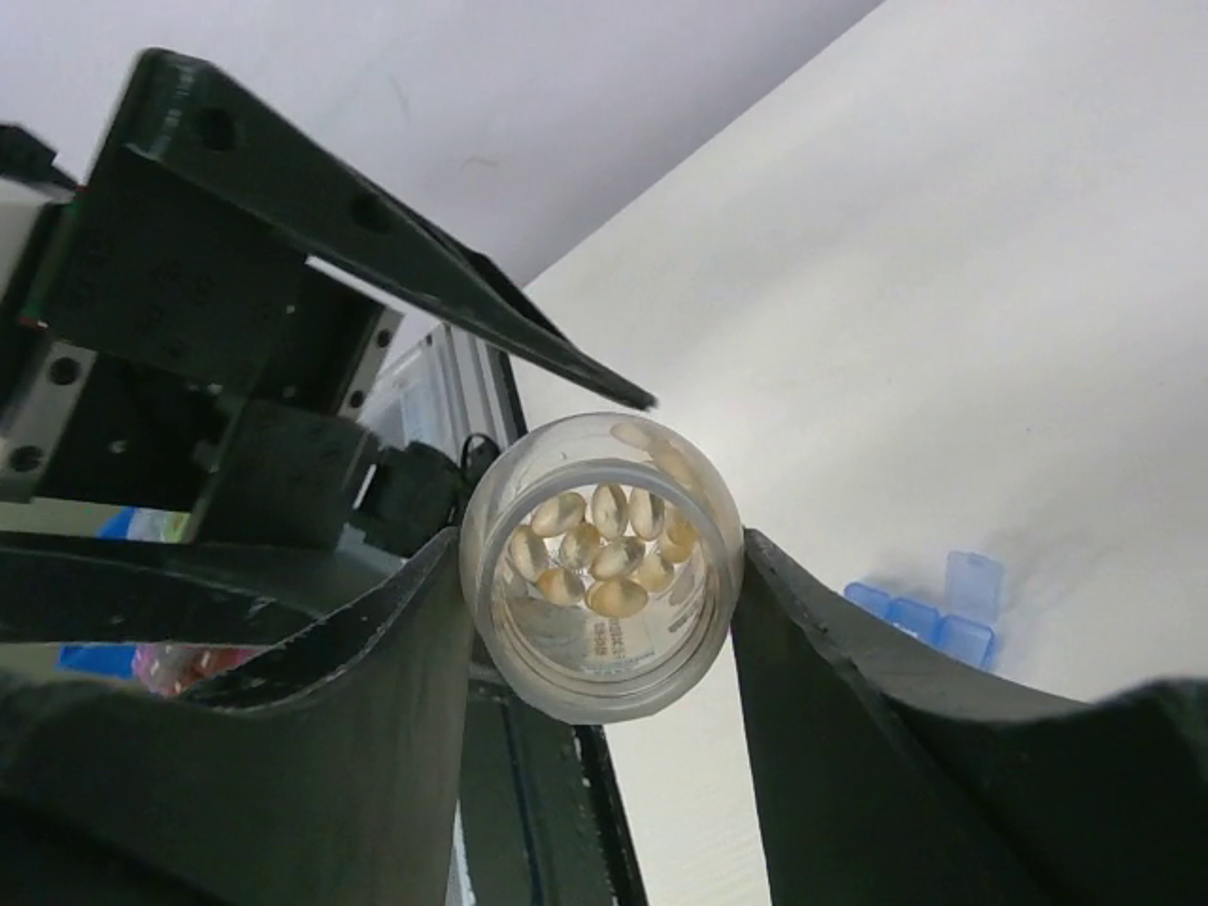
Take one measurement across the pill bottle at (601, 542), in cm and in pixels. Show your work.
Actual size ≈ 5.3 cm
Endpoints: (601, 414), (601, 721)
Size in the image = 721 - 414 = 307 px
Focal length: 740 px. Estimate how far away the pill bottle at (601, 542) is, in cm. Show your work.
Depth = focal length * actual size / size in the image = 740 * 5.3 / 307 = 12.8 cm
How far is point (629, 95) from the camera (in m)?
0.716
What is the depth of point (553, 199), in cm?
78.3
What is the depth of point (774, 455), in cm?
54.0
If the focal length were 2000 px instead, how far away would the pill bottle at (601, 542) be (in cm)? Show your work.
Depth = focal length * actual size / size in the image = 2000 * 5.3 / 307 = 34.5 cm
